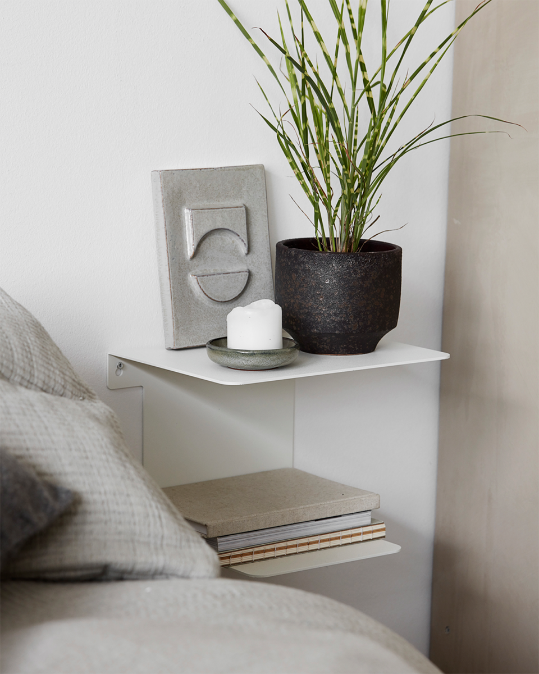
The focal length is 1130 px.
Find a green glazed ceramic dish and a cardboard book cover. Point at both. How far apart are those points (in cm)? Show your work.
Green glazed ceramic dish: at (252, 356), depth ≈ 130.4 cm
Cardboard book cover: at (266, 500), depth ≈ 141.4 cm
Gap in the image plane ≈ 18.2 cm
Depth gap = 141.4 - 130.4 = 11.0 cm
Total distance = √(gap in the image plane² + depth gap²) = √(18.2² + 11.0²) = 21.3 cm
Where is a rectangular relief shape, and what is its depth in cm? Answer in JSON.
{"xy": [209, 248], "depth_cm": 143.9}
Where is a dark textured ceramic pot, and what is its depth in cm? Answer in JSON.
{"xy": [338, 295], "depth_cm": 135.8}
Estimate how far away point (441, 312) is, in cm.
167.3
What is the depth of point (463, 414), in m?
1.640
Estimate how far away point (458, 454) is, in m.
1.654
